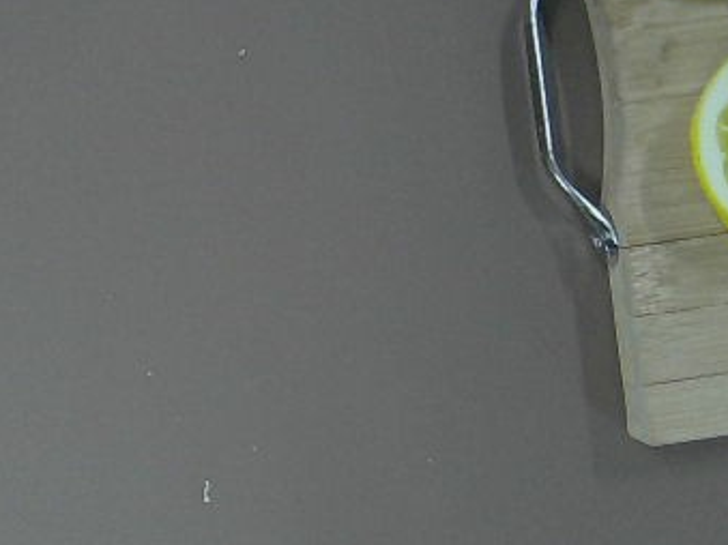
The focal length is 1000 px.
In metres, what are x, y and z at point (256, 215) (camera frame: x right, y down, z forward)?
(-0.035, -0.019, 0.327)

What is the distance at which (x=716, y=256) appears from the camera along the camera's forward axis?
0.33 metres

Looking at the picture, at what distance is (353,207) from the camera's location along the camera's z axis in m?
0.33

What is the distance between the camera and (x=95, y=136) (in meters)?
0.32

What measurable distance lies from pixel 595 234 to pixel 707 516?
0.10 metres

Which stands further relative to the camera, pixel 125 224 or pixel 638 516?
pixel 638 516

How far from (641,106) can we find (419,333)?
0.10 m

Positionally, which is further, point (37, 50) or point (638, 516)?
point (638, 516)

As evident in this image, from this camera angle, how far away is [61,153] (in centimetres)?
31.8

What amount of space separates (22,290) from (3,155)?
4.4cm

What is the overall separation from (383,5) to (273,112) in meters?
0.05

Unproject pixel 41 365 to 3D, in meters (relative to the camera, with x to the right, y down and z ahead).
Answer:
(-0.105, 0.030, 0.316)

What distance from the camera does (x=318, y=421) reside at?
32.9 centimetres

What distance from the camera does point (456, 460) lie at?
33.5 cm

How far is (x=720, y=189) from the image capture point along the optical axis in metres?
0.32

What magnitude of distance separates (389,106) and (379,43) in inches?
0.80

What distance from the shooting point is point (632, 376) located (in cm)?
33.3

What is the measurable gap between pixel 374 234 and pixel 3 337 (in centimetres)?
12.7

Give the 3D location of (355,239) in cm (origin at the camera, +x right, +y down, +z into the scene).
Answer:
(-0.3, -1.1, 33.2)

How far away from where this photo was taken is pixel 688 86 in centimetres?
33.2
